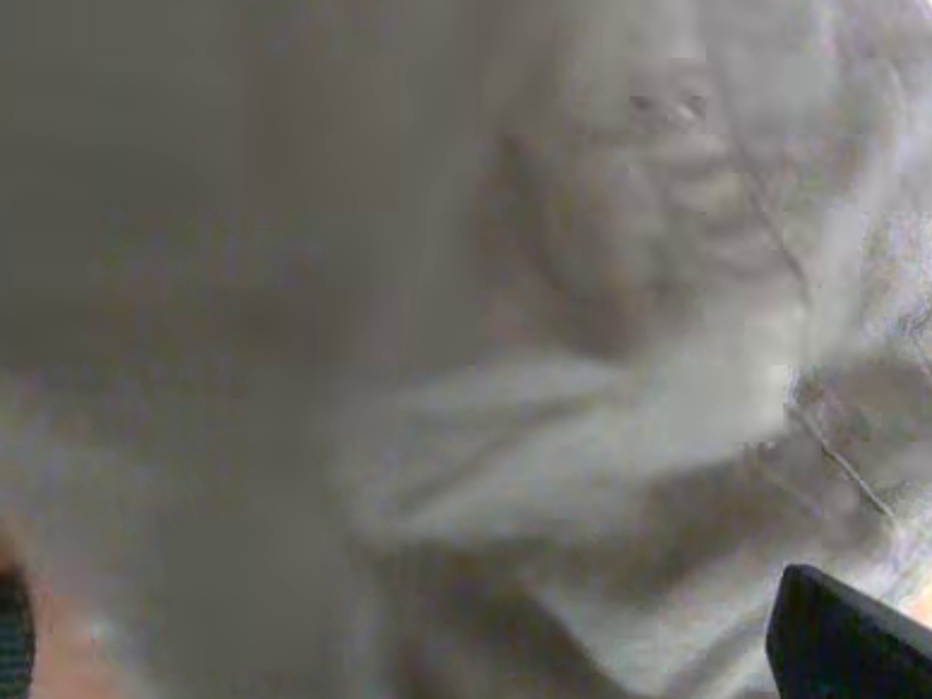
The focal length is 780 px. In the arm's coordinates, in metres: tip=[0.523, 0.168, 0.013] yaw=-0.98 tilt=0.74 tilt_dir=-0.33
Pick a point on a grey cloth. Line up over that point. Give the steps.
Grey cloth: at (594, 361)
Going straight down, the gripper lands at: (280, 551)
Offset right in the image ≈ 0.065 m
Offset up in the image ≈ 0.027 m
Image right, in the arm's axes = (cos(yaw), sin(yaw)) = (cos(-0.98), sin(-0.98)) = (0.557, -0.830)
Image up, in the arm's axes = (-sin(yaw), cos(yaw)) = (0.830, 0.557)
Move = offset right * image right + offset up * image up = 0.065 * (0.557, -0.830) + 0.027 * (0.830, 0.557) = (0.059, -0.039) m
Target = tip + move = (0.523, 0.168) + (0.059, -0.039) = (0.582, 0.129) m
Distance to move = sqrt(0.059^2 + (-0.039)^2) = 0.071 m
Lined up before moving (within 0.02 m)? 0.071 >= 0.02, so no
